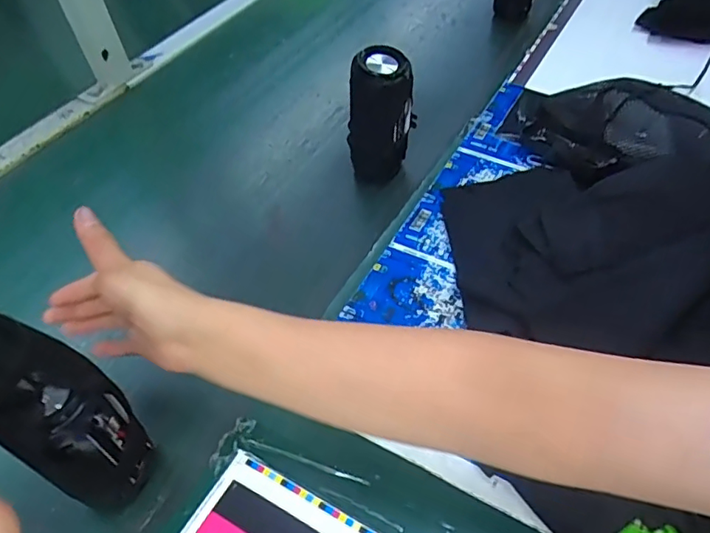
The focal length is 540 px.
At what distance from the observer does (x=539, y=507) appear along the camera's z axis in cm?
38.8

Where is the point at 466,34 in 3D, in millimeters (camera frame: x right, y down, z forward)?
(174, -363, 843)

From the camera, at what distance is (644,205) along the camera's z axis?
0.478m

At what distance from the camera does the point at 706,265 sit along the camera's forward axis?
0.425 metres

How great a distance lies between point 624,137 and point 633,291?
0.230 m

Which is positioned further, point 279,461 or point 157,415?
point 157,415

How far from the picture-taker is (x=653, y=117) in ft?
1.897

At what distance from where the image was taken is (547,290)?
0.466 meters

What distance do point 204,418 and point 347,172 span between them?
333mm

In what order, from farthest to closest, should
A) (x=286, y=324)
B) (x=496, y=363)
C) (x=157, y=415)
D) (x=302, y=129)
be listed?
(x=302, y=129), (x=157, y=415), (x=286, y=324), (x=496, y=363)

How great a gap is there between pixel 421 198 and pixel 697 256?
0.891 feet

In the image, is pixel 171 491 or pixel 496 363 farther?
pixel 171 491

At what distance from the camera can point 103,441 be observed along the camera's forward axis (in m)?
0.353

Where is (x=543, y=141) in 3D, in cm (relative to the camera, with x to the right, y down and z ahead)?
(22.2, -14.7, 63.3)

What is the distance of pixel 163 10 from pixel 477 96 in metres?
0.911

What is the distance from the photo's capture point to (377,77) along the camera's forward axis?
53.4 cm

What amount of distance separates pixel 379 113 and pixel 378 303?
202 millimetres

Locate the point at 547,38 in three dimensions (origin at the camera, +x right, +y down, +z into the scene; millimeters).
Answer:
(289, -342, 805)

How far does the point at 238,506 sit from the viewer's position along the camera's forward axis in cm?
40.2

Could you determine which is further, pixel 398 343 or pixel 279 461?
pixel 279 461

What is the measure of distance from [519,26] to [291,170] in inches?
17.71

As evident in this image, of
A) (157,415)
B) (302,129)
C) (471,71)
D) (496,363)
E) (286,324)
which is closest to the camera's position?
(496,363)

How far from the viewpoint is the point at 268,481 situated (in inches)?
16.19
